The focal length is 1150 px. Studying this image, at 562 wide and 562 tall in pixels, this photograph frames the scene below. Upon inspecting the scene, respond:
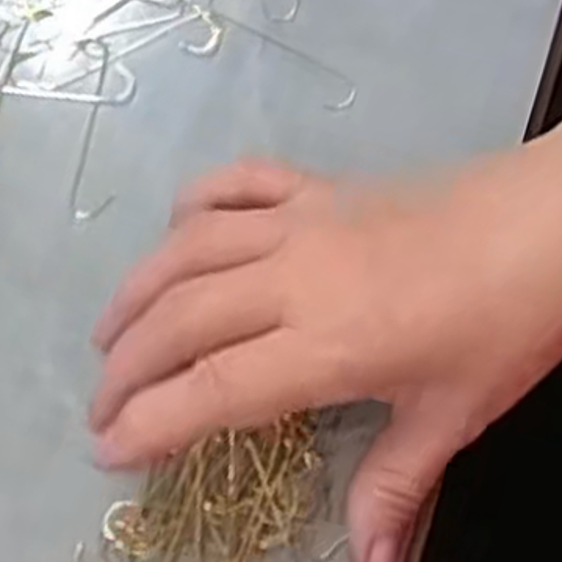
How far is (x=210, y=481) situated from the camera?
357 millimetres

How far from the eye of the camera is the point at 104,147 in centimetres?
38.5

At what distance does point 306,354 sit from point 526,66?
13.2cm

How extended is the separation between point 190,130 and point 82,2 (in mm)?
61

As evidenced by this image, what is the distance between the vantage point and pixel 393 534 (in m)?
0.333

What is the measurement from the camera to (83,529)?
361 mm

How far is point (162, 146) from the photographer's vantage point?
384 millimetres

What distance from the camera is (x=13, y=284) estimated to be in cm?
38.0

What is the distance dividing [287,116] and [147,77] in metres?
0.050

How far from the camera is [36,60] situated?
0.394 meters

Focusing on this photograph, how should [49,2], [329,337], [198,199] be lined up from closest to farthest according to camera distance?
[329,337] < [198,199] < [49,2]

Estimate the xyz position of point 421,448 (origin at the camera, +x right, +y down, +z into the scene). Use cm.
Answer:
(4.0, 4.7, 32.8)

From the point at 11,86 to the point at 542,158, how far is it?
184 millimetres

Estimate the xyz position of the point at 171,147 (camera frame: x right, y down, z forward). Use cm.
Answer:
(-3.6, -4.4, 38.3)

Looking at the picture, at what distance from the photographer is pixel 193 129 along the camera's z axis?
0.383 meters

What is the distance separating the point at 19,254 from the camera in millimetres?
382

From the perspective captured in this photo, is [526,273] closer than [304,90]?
Yes

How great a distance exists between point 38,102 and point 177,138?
0.160ft

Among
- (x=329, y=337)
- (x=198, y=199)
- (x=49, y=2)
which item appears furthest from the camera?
(x=49, y=2)

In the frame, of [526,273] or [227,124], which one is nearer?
[526,273]

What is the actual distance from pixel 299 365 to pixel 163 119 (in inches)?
4.56

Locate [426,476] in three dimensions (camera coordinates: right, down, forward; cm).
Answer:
(4.2, 5.5, 33.1)

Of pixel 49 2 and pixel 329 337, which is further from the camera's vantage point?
pixel 49 2
